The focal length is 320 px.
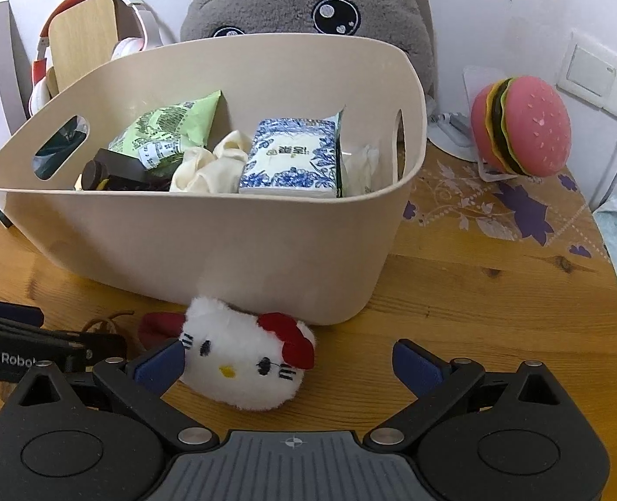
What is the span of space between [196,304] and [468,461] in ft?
0.499

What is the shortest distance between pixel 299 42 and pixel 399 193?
0.650 ft

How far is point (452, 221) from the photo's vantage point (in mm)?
254

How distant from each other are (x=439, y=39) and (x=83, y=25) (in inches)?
16.98

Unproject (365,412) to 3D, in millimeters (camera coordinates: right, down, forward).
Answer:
(33, 91, 166)

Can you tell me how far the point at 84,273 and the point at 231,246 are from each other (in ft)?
0.510

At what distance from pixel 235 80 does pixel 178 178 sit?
13.9 centimetres

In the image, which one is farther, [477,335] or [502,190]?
[502,190]

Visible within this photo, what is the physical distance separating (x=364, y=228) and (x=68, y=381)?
108 millimetres

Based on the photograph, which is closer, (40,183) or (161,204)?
(161,204)

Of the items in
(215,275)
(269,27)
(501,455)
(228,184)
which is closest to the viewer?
(501,455)

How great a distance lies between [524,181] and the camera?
292 millimetres

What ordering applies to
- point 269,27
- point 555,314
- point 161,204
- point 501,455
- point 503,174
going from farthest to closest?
point 503,174 > point 269,27 > point 555,314 > point 161,204 > point 501,455

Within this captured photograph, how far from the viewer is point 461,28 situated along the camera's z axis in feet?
0.877

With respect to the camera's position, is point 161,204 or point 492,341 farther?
point 492,341

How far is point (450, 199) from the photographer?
10.61 inches

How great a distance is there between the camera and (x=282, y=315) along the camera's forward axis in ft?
0.549

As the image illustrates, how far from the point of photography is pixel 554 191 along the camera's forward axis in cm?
28.4

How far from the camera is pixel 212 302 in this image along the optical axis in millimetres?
167

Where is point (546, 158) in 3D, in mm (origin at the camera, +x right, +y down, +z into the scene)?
(195, -77, 207)

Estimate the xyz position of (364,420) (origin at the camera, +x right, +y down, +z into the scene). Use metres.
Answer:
(0.032, 0.094, 0.163)

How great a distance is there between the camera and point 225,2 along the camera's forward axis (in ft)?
0.766

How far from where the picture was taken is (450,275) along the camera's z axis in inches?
8.71
